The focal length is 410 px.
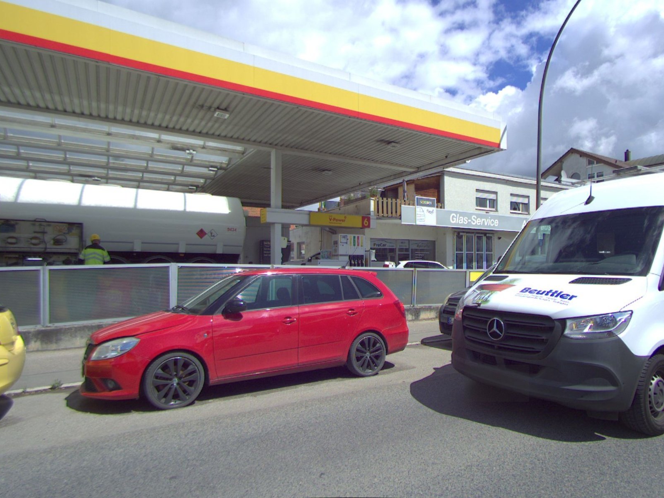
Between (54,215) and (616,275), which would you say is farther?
(54,215)

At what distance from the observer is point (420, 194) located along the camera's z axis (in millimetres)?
22212

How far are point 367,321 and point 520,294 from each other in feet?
6.89

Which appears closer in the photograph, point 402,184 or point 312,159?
point 312,159

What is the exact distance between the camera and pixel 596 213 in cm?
497

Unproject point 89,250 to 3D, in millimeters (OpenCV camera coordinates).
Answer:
(-6305, 40, 10994)

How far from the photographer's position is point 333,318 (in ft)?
17.5

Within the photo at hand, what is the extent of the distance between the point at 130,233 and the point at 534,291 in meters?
12.2

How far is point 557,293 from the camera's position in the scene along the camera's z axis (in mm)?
3911

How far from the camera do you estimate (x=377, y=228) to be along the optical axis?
916 inches

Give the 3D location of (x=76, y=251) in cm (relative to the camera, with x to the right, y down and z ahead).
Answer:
(-740, 7, 1231)

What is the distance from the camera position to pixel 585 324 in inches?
141

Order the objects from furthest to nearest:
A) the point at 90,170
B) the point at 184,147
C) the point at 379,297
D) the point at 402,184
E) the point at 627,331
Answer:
1. the point at 402,184
2. the point at 90,170
3. the point at 184,147
4. the point at 379,297
5. the point at 627,331

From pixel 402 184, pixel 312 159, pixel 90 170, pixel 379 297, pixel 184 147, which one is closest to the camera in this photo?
pixel 379 297

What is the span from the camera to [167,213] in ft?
44.0

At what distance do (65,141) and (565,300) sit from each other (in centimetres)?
1668

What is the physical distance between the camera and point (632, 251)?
17.0 ft

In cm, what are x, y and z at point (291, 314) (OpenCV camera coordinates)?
(-50, 78, 509)

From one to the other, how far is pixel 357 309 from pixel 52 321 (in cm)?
542

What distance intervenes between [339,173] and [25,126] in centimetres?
1108

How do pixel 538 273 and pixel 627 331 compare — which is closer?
pixel 627 331

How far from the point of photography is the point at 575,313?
3644mm

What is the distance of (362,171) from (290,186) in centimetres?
532
